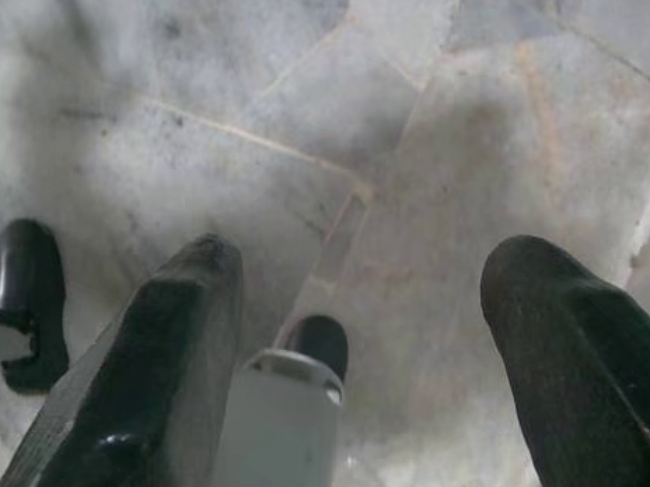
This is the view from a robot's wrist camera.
Looking through the camera, pixel [583, 28] is about 25.3 inches away.
From the lens, pixel [384, 274] is about 25.5 inches away.
Looking through the camera, pixel [350, 81] is about 25.4 inches away.
In camera coordinates, pixel [297, 84] has a depth of 25.4 inches.
Between pixel [240, 6] and pixel [384, 274], the distance is 13.8 inches.
Measured from the camera, pixel [313, 259] is 25.5 inches away.
Pixel [240, 6] is at a depth of 25.4 inches.
Looking through the camera, pixel [290, 2] is about 25.3 inches away.
